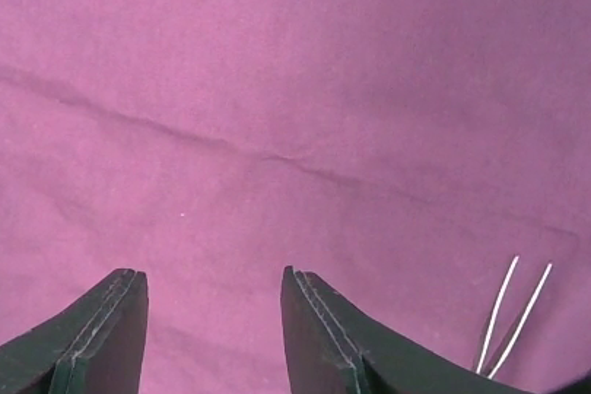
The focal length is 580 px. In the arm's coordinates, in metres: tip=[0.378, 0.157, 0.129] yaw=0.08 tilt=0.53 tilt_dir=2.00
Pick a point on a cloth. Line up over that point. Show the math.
Cloth: at (387, 73)
Spot straight below the gripper: (259, 148)
Error right in the picture ≈ 0.052 m
Error up in the picture ≈ 0.036 m
Picture right, in the arm's axes = (cos(yaw), sin(yaw)) = (cos(0.08), sin(0.08)) = (0.997, 0.080)
Picture up, in the arm's axes = (-sin(yaw), cos(yaw)) = (-0.080, 0.997)
Move = error right × picture right + error up × picture up = 0.052 × (0.997, 0.080) + 0.036 × (-0.080, 0.997) = (0.049, 0.040) m
Target = tip + move = (0.378, 0.157) + (0.049, 0.040) = (0.427, 0.197) m
Length of the move = √(0.049² + 0.040²) = 0.063 m
Lined up to begin with (within 0.02 m)? 0.063 ≥ 0.02, so no
